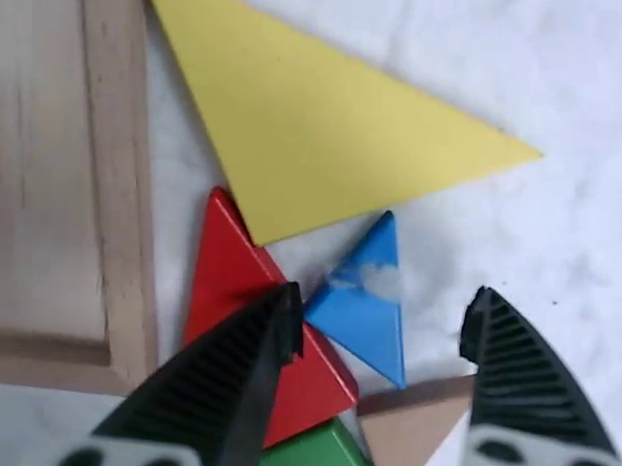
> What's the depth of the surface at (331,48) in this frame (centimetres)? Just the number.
10.6
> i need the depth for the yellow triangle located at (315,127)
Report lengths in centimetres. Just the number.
11.1
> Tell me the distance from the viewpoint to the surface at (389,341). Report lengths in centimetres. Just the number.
12.8
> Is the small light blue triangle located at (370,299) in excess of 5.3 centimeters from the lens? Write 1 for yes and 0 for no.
1
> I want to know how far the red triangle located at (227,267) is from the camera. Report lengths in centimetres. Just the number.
12.5
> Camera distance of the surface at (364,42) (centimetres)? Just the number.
11.3
